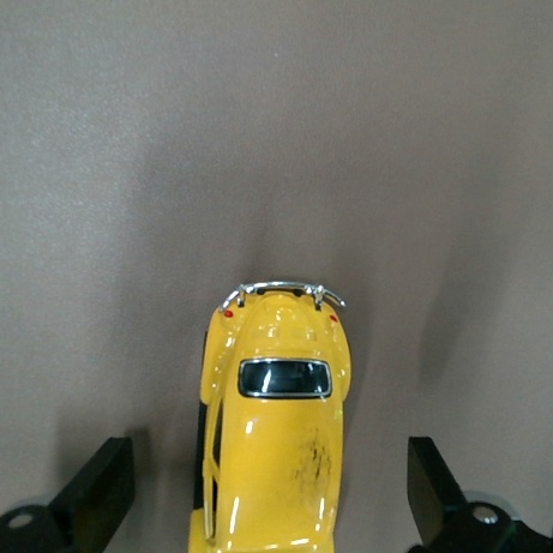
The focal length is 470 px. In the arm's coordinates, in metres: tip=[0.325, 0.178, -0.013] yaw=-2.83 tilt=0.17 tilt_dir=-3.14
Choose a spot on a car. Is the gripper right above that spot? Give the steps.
Car: pixel (274, 434)
Where the gripper would land: (272, 446)
Offset right in the image: about -0.003 m
Offset up in the image: about 0.026 m
Image right, in the arm's axes = (cos(yaw), sin(yaw)) = (cos(-2.83), sin(-2.83)) = (-0.952, -0.307)
Image up, in the arm's axes = (-sin(yaw), cos(yaw)) = (0.307, -0.952)
Move = offset right * image right + offset up * image up = -0.003 * (-0.952, -0.307) + 0.026 * (0.307, -0.952) = (0.011, -0.024) m
Target = tip + move = (0.325, 0.178) + (0.011, -0.024) = (0.336, 0.154) m
Distance to move = sqrt(0.011^2 + (-0.024)^2) = 0.026 m
Lined up (within 0.02 m)? 0.026 >= 0.02, so no
